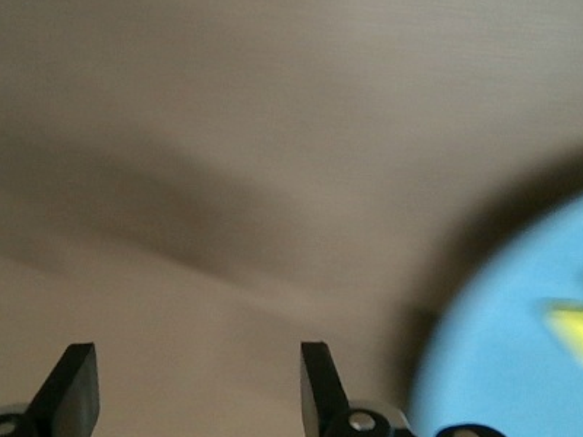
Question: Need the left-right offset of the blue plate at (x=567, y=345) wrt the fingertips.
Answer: That's 0.140 m to the right.

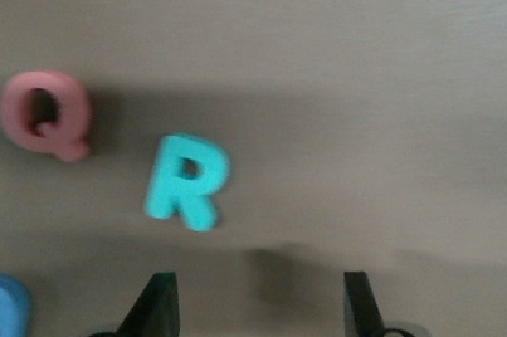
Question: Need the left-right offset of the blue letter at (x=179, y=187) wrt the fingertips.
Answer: That's 0.032 m to the left.

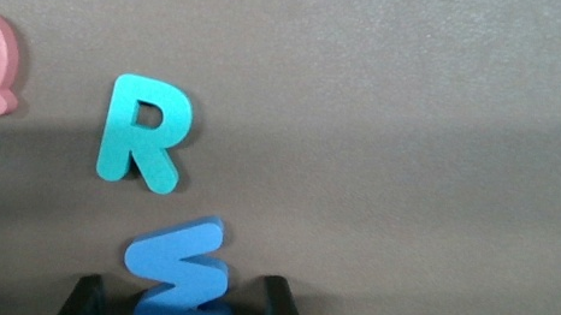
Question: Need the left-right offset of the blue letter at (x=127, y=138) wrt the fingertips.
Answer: That's 0.016 m to the left.

